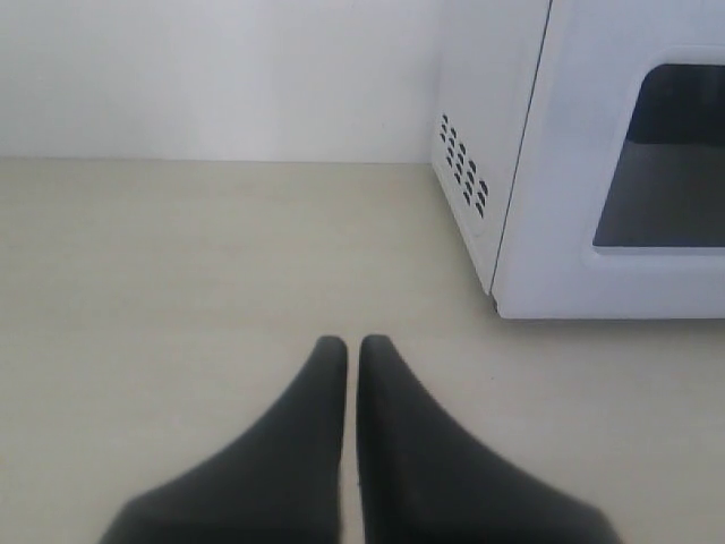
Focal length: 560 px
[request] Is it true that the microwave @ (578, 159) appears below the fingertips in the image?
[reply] No.
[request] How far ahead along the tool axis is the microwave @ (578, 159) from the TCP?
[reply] 23.2 cm.
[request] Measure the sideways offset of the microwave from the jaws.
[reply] Right: 12.9 cm.
